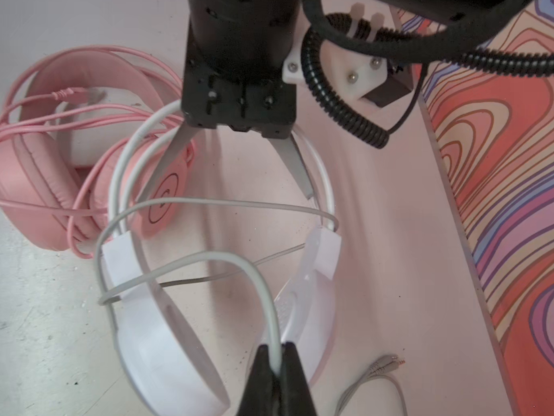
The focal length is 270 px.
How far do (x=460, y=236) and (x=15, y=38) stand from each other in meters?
0.681

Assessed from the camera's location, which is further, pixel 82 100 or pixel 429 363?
pixel 429 363

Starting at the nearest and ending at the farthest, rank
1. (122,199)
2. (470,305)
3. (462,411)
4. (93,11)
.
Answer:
(122,199) → (93,11) → (462,411) → (470,305)

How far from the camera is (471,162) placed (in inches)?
18.13

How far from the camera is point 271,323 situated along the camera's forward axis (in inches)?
3.71

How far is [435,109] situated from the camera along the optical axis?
0.508 m

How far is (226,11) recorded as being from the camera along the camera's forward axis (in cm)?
11.8

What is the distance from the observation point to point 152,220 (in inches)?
10.70

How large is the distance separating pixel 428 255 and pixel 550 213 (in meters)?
0.162

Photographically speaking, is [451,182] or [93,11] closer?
[93,11]

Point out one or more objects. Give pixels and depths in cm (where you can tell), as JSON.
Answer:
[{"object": "white headset", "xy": [157, 348], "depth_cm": 15.2}, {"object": "pale grey cord", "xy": [241, 263]}]

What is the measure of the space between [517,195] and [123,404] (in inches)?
22.42

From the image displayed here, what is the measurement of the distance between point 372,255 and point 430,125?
0.931 feet

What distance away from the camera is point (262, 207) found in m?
0.357

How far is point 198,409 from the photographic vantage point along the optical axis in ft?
0.503

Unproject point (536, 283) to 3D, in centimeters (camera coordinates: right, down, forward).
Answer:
(37.9, 10.2, 39.6)

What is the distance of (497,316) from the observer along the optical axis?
1.470 ft

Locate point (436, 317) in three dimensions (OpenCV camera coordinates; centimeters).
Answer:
(23.7, 15.1, 40.5)
